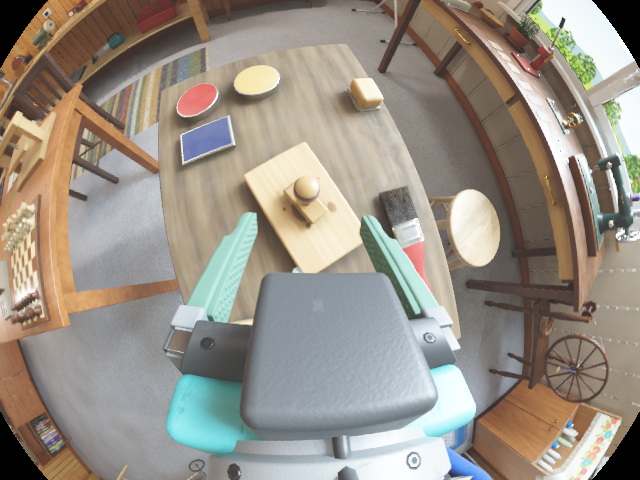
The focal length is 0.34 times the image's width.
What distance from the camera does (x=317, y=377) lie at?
28 millimetres

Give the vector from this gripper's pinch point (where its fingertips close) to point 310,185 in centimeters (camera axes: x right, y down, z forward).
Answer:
(-0.2, -4.6, 6.3)

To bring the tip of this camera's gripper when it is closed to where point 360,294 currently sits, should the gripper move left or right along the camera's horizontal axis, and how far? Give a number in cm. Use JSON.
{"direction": "right", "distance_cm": 1.7}

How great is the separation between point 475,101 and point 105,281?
112.51 inches

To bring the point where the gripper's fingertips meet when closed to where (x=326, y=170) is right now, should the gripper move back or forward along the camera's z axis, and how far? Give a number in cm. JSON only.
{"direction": "forward", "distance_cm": 16.8}

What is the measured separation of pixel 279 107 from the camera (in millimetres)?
339

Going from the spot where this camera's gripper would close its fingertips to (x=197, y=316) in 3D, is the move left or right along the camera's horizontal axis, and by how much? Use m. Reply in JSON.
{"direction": "left", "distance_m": 0.037}

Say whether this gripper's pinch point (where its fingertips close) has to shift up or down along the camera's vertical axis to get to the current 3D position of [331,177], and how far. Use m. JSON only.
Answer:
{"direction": "up", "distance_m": 0.086}

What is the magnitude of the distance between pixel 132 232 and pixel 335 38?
1984 millimetres

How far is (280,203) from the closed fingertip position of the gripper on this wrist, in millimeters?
148

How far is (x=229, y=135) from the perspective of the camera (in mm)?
314

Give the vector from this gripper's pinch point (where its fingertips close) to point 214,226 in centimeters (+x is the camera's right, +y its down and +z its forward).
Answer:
(-15.5, -0.8, 14.4)

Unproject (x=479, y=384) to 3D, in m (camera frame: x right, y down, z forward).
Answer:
(1.194, 1.082, 1.071)

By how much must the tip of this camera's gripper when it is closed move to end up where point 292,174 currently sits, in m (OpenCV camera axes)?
(-0.032, -0.083, 0.140)

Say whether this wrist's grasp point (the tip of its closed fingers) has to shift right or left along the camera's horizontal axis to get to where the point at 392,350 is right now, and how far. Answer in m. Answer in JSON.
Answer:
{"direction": "right", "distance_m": 0.021}

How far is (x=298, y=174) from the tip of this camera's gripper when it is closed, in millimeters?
165

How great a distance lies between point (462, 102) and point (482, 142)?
0.361 m

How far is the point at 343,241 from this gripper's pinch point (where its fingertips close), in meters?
0.145

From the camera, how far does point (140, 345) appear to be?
89.2 cm

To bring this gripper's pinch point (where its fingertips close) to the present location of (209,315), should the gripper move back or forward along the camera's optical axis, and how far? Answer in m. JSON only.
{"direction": "back", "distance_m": 0.094}
